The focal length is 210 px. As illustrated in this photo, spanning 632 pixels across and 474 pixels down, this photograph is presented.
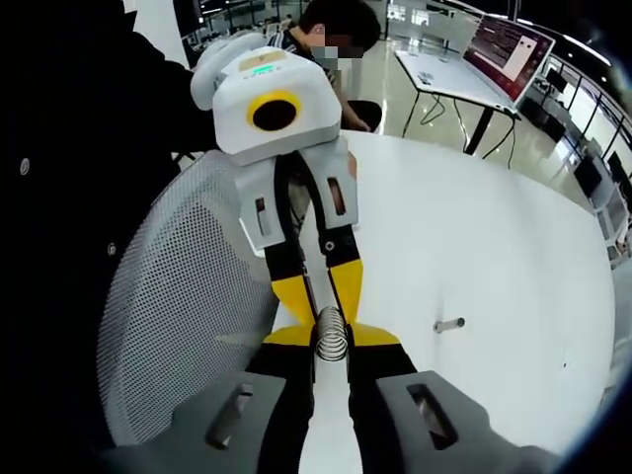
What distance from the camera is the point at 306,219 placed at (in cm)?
31.8

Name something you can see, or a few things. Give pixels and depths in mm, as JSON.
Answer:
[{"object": "spring", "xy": [332, 330], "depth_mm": 108}]

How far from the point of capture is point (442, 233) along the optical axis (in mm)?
291

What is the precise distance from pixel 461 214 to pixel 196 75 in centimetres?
39.4

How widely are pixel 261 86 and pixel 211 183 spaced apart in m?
0.139

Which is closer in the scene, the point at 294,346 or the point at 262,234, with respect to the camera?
the point at 294,346

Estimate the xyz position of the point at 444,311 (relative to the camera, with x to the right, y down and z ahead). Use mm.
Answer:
(162, 104, 233)

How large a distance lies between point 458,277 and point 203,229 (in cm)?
33.2

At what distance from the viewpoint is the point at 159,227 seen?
0.146 m

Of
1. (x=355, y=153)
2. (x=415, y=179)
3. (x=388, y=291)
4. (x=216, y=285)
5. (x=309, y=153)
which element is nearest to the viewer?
(x=309, y=153)

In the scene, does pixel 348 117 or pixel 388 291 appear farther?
pixel 348 117

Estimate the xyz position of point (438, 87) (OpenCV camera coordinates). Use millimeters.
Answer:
(226, -289, 289)

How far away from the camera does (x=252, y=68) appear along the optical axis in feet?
0.248

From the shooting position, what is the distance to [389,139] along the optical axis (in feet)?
1.345

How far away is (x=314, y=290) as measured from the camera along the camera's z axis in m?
0.264

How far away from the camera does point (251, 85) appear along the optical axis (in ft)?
0.246

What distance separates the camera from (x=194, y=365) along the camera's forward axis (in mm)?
167

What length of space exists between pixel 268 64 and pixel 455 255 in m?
0.323
